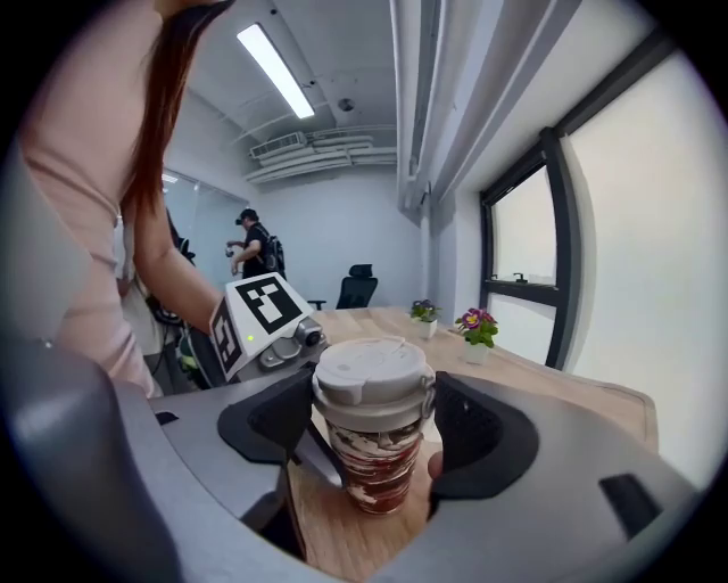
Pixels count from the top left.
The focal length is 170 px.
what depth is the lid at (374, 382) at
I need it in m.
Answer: 0.079 metres
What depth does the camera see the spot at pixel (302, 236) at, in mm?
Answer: 2817 millimetres
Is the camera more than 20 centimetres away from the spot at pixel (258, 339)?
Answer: no
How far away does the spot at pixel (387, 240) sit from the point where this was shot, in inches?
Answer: 103.7 inches
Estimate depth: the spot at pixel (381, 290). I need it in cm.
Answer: 271.1 centimetres
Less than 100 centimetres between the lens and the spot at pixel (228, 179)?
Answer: no
